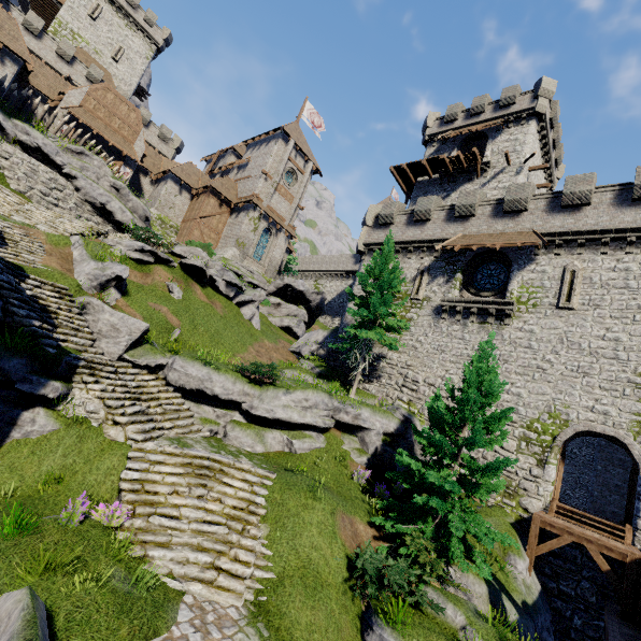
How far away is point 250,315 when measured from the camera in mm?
25610

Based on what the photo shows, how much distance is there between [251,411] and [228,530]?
17.9ft

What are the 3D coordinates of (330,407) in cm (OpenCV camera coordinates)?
(45, 381, 1502)

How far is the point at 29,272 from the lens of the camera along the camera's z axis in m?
12.9

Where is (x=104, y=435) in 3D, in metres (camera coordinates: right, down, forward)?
(-6.23, 3.32, 9.96)

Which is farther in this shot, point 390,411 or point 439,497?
point 390,411

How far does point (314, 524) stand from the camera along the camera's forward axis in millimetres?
9480

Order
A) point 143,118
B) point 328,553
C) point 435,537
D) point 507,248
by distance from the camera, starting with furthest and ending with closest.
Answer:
point 143,118 > point 507,248 > point 435,537 > point 328,553

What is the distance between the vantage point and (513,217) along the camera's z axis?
68.8 ft

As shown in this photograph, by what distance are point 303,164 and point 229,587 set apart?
131ft

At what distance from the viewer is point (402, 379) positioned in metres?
21.1

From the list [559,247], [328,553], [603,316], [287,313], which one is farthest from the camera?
[287,313]

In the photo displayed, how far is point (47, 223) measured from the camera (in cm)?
1709

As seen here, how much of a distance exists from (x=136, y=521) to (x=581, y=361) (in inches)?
755

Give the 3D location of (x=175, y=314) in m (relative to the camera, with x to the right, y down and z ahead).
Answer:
(-7.77, -0.30, 18.59)

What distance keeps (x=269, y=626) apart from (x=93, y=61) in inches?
2436

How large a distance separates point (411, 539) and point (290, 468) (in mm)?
4482

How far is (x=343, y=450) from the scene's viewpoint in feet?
48.2

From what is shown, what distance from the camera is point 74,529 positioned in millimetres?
7168

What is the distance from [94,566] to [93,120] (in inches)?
1358

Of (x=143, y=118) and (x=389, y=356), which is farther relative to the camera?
(x=143, y=118)

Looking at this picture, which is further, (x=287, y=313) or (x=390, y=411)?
(x=287, y=313)

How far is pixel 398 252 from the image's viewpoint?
1006 inches
